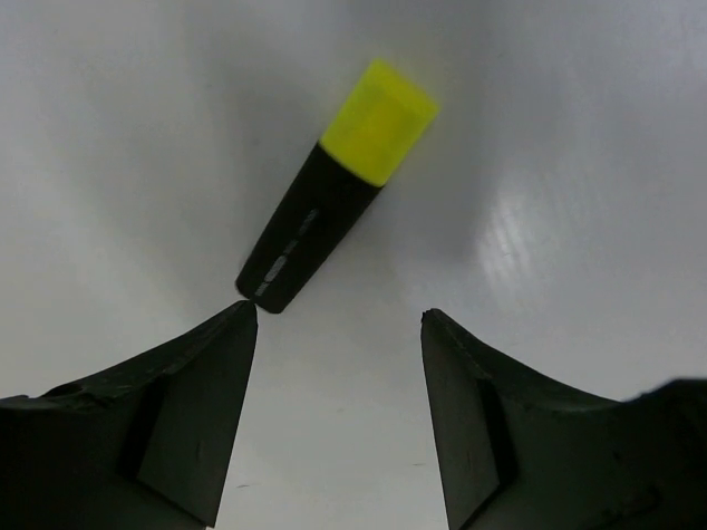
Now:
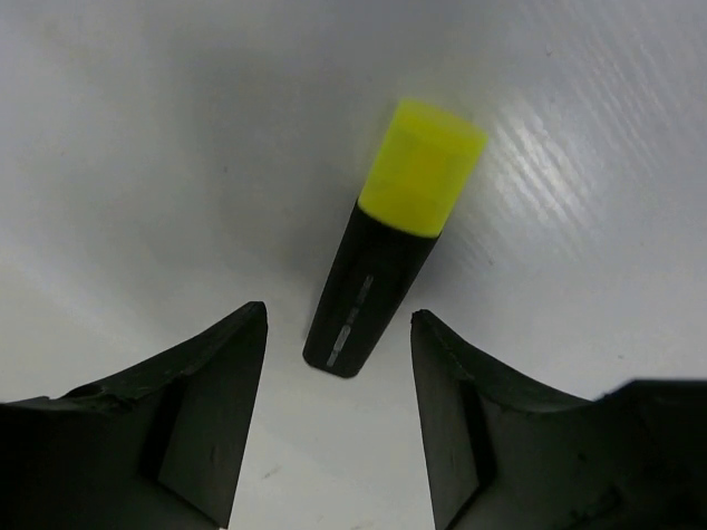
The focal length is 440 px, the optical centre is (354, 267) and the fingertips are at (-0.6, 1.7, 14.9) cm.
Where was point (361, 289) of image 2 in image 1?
[304, 222]
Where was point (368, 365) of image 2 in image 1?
[298, 301]
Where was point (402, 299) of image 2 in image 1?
[341, 238]
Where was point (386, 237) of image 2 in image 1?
[339, 175]
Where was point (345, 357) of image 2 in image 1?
[276, 290]
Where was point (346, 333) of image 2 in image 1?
[281, 263]
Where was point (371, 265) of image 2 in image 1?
[319, 199]
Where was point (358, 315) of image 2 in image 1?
[296, 247]
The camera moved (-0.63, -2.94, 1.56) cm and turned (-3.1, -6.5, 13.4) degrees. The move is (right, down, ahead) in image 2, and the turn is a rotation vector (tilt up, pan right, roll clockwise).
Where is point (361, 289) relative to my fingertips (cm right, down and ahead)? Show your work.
In image 1: (304, 222)
Lens distortion: small
Without the rotation = (304, 222) rotated by (3.1, 6.5, -13.4) degrees = (342, 205)
Parallax in y = 205 − 289 = -84 px
Pixels from centre = 205 − 267 = -62 px
Depth = (focal length × move down − pixels from centre × move ahead) / parallax = (440 × (-2.94) − (-62) × 1.56) / (-84) = (-1293.6 − (-96.72)) / (-84) = -1196.88 / (-84) = 14.2 cm
Right of the camera = (x − centre x) × depth / focal length = (361 − 354) × 14.2 / 440 = 0.2 cm
Down from the camera = (y − centre y) × depth / focal length = (289 − 267) × 14.2 / 440 = 0.7 cm
From the fingertips = (right, down, depth) − fingertips = (0.2, 0.7, 14.2) − (-0.6, 1.7, 14.9) = (0.8, -1.0, -0.7) cm
Between the fingers? maybe
